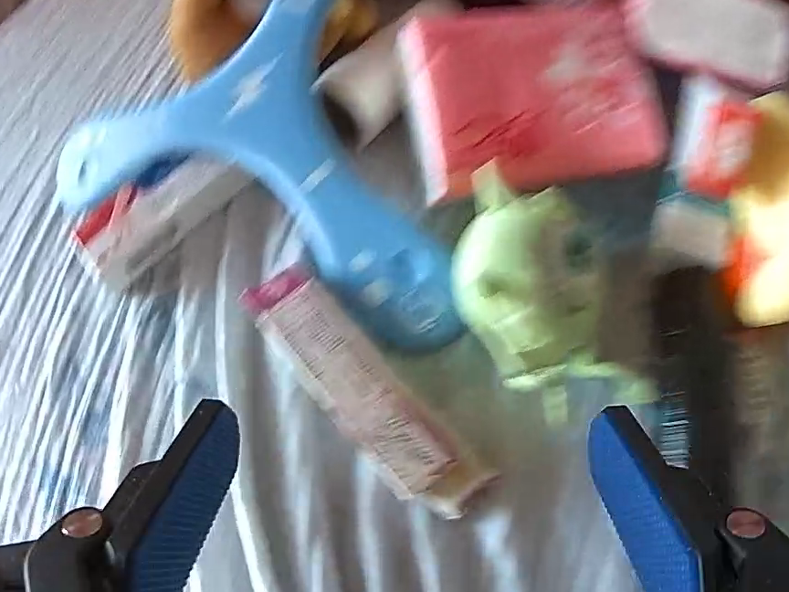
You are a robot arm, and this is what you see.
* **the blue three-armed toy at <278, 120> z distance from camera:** 0.263m
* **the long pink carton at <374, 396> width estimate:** 0.033m
